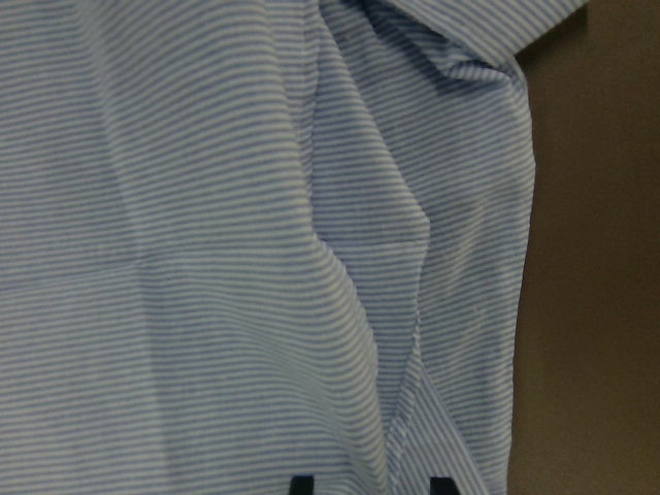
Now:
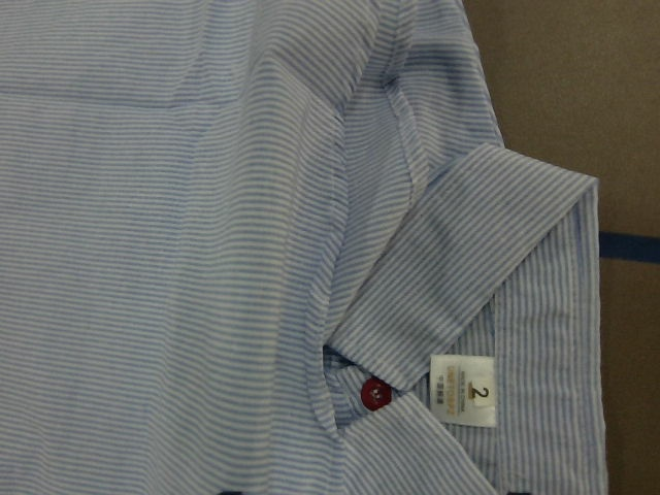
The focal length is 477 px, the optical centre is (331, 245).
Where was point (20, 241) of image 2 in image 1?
out of view
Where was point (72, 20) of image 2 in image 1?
out of view
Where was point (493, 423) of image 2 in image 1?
out of view
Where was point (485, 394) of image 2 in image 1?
out of view
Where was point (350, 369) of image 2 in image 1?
out of view
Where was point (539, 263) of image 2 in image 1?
out of view
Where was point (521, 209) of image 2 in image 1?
out of view
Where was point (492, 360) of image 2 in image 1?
out of view
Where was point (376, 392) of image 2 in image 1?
out of view
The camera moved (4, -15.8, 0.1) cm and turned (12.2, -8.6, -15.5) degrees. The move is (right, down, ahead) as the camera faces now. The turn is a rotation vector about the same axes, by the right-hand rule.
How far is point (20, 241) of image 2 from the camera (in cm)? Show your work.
In image 1: out of view, so can't triangulate
Depth by eye: about 22.9 cm
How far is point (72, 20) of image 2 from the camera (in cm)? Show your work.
In image 1: out of view, so can't triangulate
Depth by eye: about 24.8 cm
